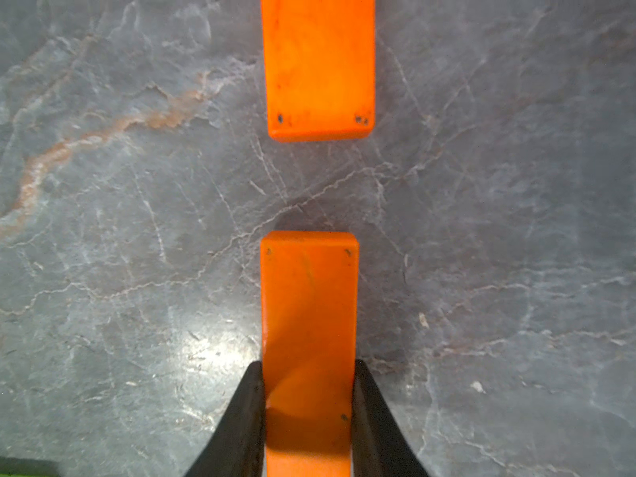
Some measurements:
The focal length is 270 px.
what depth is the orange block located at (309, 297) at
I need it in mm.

79 mm.

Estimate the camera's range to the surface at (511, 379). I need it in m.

0.101 m.

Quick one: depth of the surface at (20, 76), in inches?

3.6 in.

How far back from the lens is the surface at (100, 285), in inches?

4.1 in.

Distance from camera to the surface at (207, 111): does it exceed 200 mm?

Nope.

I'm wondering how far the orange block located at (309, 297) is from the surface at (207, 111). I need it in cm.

6.8 cm.

